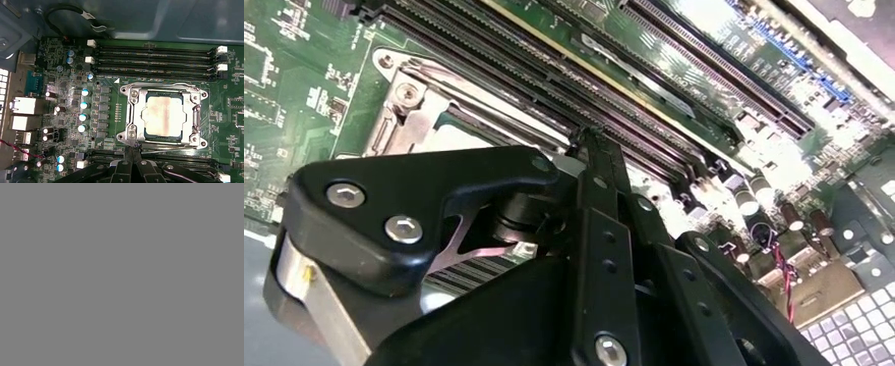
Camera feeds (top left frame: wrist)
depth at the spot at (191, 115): 170 mm
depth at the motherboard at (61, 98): 185 mm
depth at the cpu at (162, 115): 170 mm
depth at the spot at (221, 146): 171 mm
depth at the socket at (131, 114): 175 mm
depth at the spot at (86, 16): 151 mm
